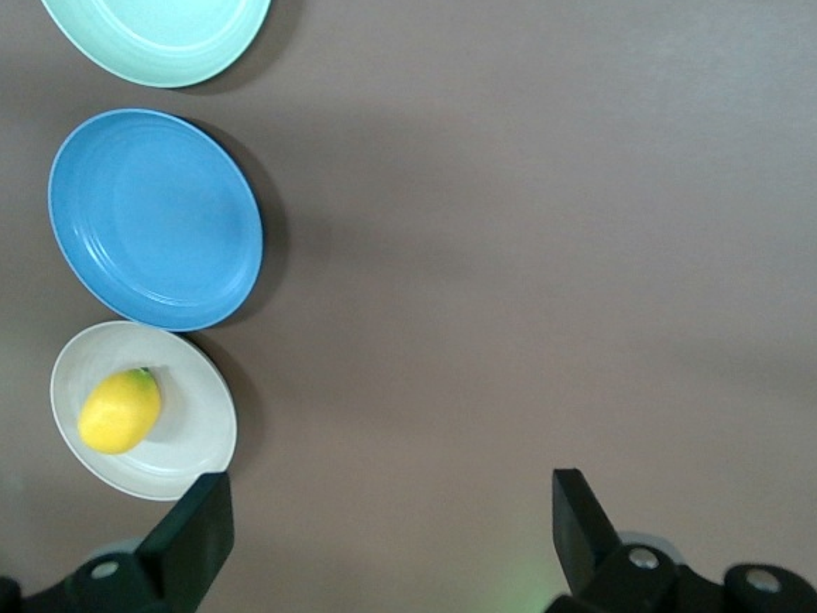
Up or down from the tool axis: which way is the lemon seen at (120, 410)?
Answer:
Go down.
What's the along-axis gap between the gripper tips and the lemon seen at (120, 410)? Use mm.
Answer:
326 millimeters in the pointing direction.
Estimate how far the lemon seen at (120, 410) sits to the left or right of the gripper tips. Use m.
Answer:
My estimate is 0.27 meters left.
